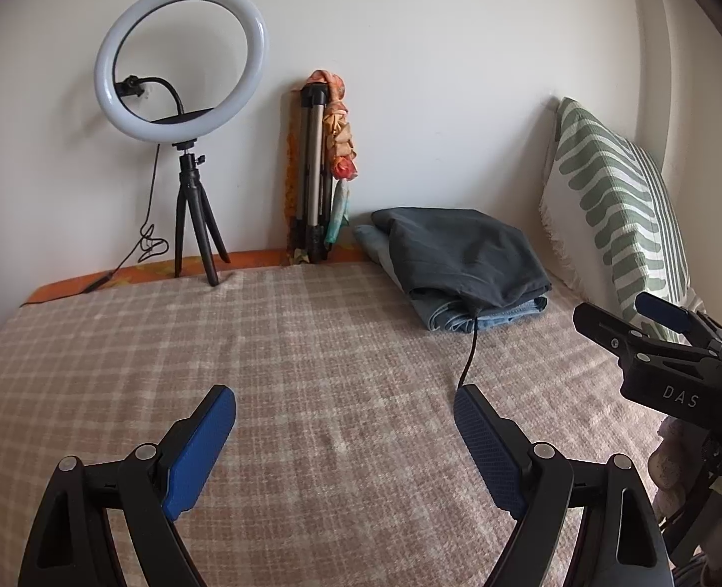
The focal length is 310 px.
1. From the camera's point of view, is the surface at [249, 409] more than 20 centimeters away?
Yes
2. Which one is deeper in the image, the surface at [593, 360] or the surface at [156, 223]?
The surface at [156, 223]
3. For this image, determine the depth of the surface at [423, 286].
36 centimeters
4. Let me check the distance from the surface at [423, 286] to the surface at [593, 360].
31 centimeters
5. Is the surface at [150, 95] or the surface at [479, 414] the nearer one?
The surface at [479, 414]
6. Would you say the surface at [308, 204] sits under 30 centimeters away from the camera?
No
